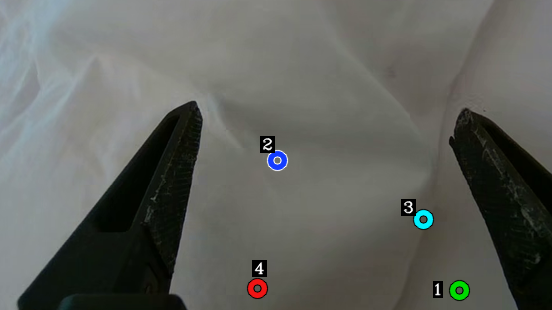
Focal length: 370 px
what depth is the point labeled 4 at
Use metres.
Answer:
0.150
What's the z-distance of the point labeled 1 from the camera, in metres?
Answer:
0.136
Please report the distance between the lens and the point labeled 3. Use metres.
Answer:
0.141
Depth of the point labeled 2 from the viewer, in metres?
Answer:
0.159
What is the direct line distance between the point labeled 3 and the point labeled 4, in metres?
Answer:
0.071
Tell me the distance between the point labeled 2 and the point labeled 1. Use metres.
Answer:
0.087
